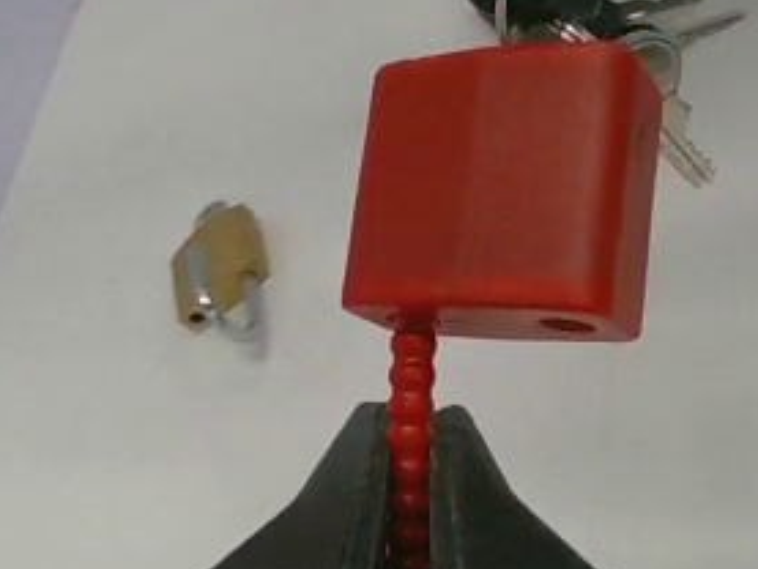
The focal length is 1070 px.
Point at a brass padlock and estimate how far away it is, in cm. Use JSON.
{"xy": [220, 263], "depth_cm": 47.3}
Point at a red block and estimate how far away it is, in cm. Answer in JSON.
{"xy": [504, 192], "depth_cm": 11.6}
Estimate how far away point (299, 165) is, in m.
0.50
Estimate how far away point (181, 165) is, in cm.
56.4
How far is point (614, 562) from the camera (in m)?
0.31
